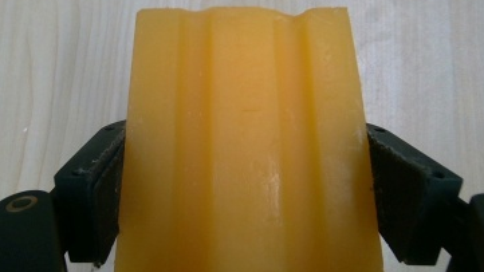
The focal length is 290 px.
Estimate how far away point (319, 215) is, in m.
0.07
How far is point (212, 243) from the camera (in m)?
0.07
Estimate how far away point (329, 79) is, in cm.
8.2
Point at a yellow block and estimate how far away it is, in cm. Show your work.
Pixel: (247, 202)
Edge pixels: (126, 144), (366, 144)
Span in the image = 366 − 126 = 240 px
Actual span ≈ 6.6 cm
Distance = focal length × actual span ÷ span in the image = 290 × 6.6 ÷ 240 = 8.0 cm
